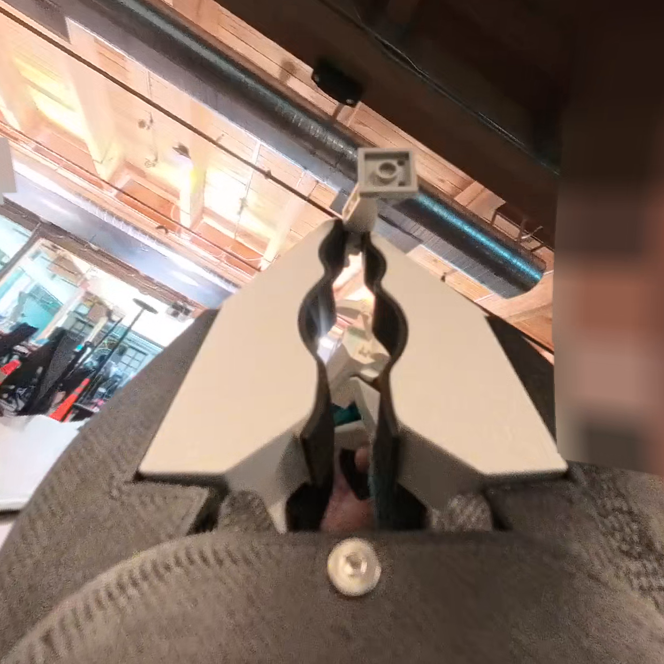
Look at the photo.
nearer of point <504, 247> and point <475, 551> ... point <475, 551>
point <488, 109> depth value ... 2.4 meters
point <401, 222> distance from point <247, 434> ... 3.0 meters
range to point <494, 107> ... 2.4 meters
